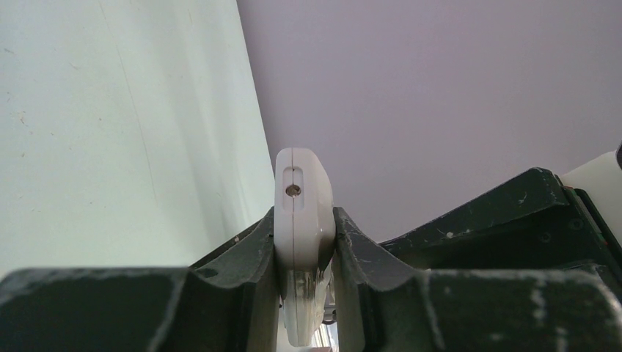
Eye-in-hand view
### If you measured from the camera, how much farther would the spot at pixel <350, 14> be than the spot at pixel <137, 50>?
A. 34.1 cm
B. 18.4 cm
A

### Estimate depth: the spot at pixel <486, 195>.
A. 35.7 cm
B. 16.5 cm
B

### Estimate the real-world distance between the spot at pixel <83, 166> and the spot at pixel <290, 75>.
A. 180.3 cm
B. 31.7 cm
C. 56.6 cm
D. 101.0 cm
C

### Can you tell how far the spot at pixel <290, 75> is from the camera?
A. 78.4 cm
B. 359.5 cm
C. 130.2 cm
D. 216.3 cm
A

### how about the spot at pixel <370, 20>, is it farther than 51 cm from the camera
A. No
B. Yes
B

